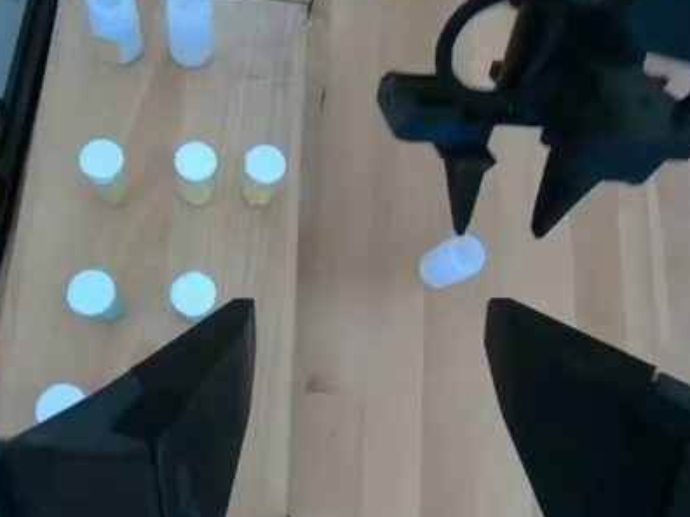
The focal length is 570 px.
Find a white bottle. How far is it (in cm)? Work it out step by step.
Location: (190, 9)
Endpoints: (168, 25), (213, 25)
Size in pixels = 213 - 168 = 45 px
True size ≈ 3.2 cm
Distance from the camera = focal length * true size / size in pixels = 570 * 3.2 / 45 = 40.5 cm
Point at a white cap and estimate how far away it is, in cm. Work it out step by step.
Location: (194, 293)
Endpoints: (177, 311), (209, 279)
Size in pixels = sqrt((209 - 177)^2 + (311 - 279)^2) = 45 px
True size ≈ 2.6 cm
Distance from the camera = focal length * true size / size in pixels = 570 * 2.6 / 45 = 32.9 cm
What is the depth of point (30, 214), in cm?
39.0
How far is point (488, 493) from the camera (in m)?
0.441
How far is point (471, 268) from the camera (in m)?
0.423
